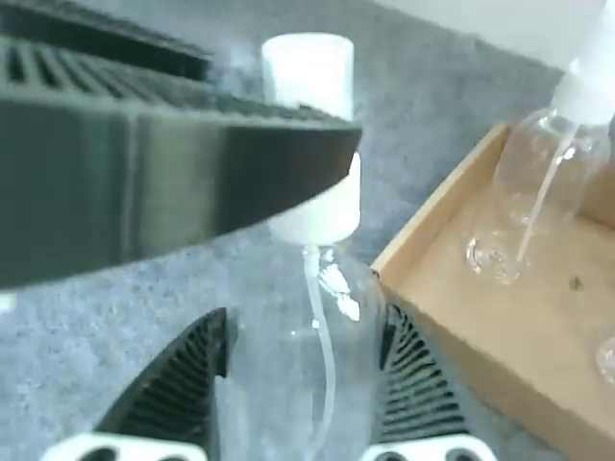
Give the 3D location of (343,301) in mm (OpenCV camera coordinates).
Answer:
(7, 19, 118)

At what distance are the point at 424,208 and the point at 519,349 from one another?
0.089 m

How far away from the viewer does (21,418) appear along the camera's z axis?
0.203m

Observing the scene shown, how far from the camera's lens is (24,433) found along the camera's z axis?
19.9 cm

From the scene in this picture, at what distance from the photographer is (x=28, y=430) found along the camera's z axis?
200 mm

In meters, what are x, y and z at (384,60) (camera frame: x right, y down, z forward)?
(0.068, -0.174, 0.442)

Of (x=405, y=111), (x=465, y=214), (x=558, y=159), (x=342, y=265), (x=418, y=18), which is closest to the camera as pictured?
(x=342, y=265)

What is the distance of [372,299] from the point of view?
4.85 inches

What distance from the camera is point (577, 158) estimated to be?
0.216 metres

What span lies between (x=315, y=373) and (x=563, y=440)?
0.428ft

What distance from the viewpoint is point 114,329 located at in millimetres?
236

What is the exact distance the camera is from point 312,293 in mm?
116

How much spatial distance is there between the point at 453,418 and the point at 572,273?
0.220m

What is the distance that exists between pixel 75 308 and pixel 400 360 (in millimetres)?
210

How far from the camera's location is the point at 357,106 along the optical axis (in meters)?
0.386

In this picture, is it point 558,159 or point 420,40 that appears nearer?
point 558,159

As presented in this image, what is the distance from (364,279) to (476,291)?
0.152 meters

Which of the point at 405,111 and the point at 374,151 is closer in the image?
the point at 374,151

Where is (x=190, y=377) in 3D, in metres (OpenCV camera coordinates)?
(-0.027, 0.031, 0.093)

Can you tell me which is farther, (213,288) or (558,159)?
(213,288)

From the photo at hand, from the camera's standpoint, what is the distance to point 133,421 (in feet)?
0.257

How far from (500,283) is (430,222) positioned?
57 mm

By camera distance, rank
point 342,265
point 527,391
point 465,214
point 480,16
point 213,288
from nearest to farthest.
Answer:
point 342,265 < point 527,391 < point 213,288 < point 465,214 < point 480,16
